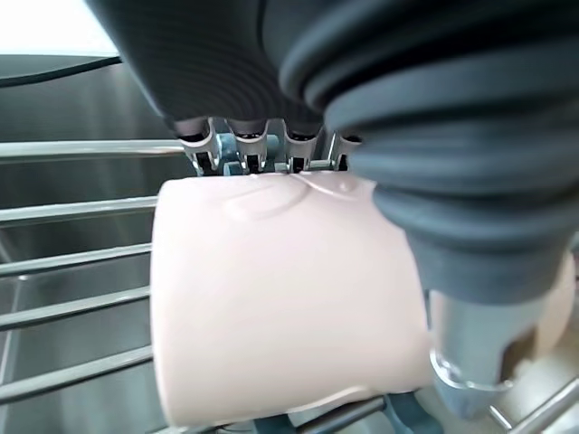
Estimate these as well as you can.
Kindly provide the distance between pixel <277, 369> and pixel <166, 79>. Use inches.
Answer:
3.5 in
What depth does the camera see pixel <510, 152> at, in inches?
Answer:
1.9 in
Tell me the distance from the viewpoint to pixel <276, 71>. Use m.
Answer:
0.070 m
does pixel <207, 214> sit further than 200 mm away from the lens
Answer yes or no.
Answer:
No
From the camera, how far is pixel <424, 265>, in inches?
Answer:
2.8 in
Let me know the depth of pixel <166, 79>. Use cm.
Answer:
7.3 cm
